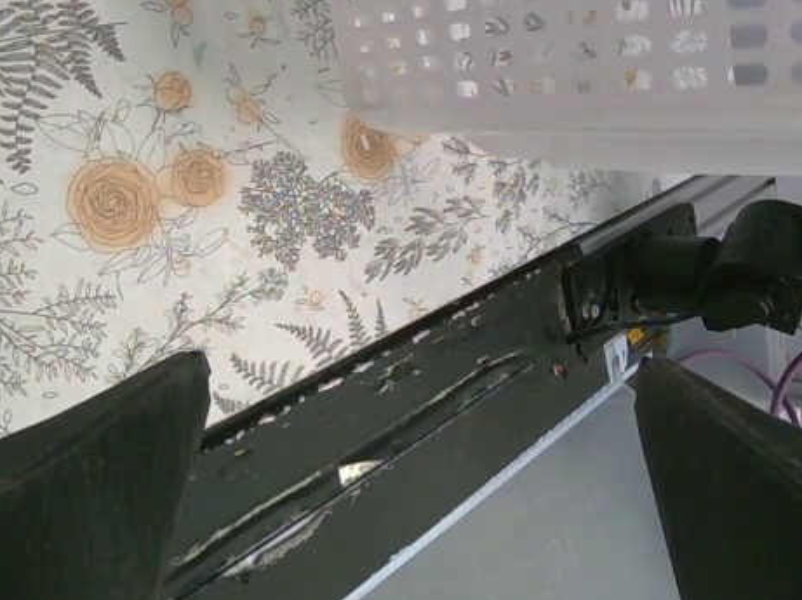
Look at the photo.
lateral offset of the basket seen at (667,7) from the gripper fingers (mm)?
right: 62 mm

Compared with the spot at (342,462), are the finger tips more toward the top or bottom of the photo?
top

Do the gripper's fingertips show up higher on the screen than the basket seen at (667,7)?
no

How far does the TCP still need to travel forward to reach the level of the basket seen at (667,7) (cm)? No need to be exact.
9 cm

